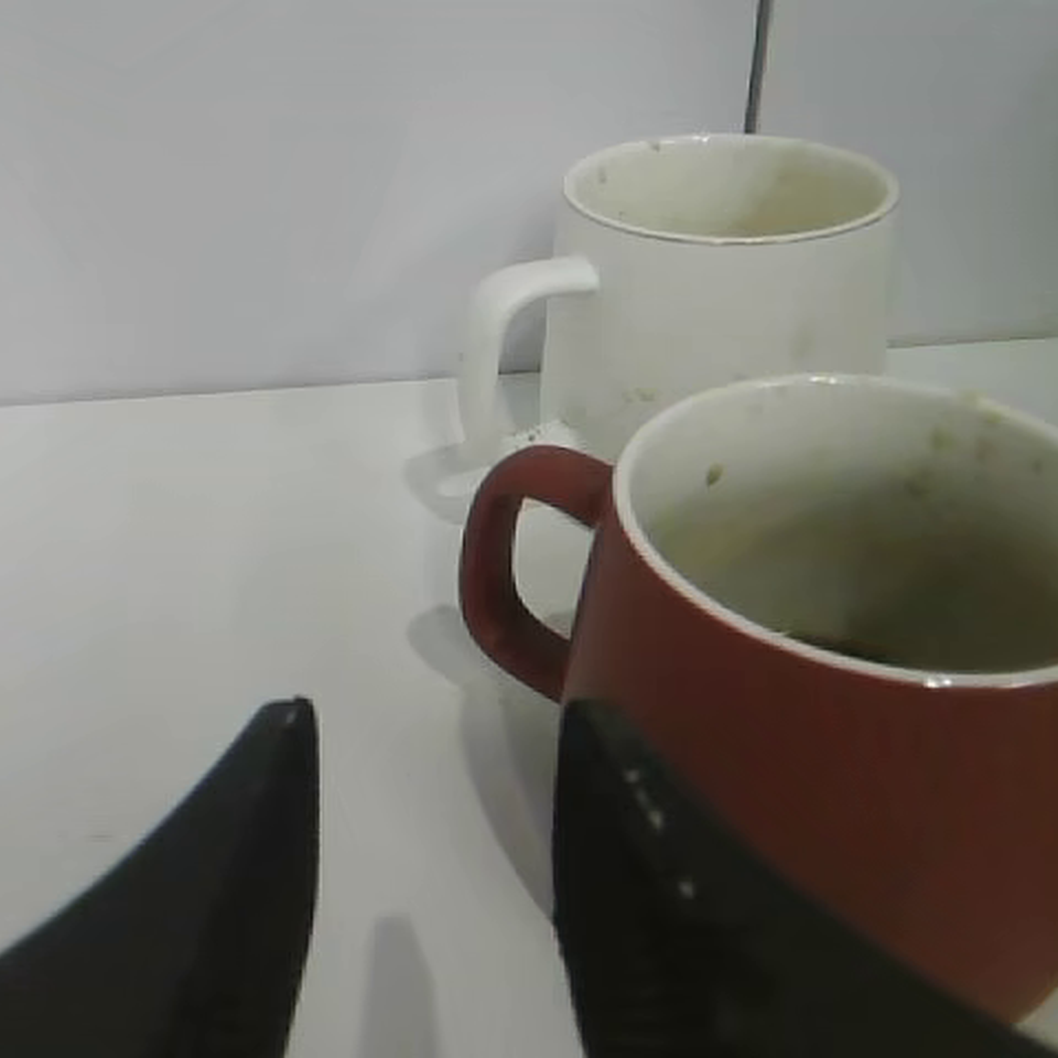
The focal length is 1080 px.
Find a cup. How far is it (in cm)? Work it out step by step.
Pixel: (721, 258)
Edge pixels: (473, 302), (889, 288)
Span in the image = √((889 − 473)² + (302 − 288)²) = 416 px
True span ≈ 9.9 cm
Depth = focal length × true span / span in the image = 1080 × 9.9 / 416 = 25.7 cm
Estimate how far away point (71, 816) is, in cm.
21.7
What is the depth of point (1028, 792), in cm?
12.9
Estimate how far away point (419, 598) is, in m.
0.27
